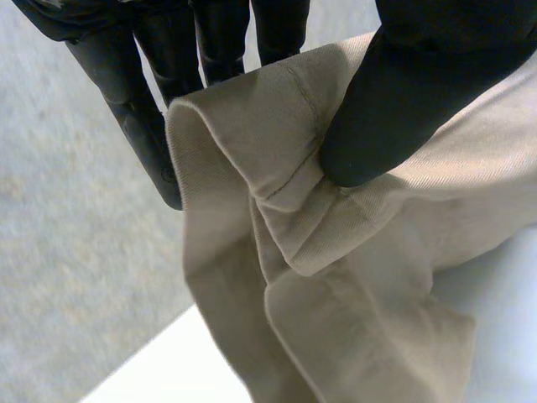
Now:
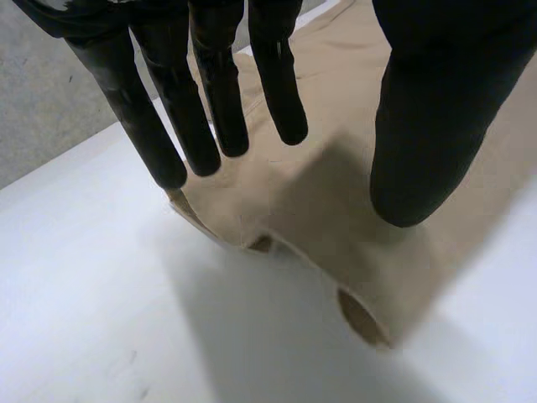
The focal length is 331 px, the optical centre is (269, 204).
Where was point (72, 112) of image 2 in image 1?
[134, 325]
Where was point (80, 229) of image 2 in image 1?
out of view
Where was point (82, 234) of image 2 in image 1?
out of view
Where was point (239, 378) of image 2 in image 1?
out of view
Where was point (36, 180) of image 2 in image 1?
out of view
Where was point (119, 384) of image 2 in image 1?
out of view
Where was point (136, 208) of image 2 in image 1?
out of view
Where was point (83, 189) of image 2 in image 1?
out of view
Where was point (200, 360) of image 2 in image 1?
out of view
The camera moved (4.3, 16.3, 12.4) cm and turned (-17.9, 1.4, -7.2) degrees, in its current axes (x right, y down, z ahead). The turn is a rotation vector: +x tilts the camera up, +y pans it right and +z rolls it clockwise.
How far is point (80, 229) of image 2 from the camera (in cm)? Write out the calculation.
In image 1: out of view, so can't triangulate
Estimated depth ~ 31.0 cm
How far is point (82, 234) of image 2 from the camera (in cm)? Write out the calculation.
In image 1: out of view, so can't triangulate
Estimated depth ~ 30.0 cm
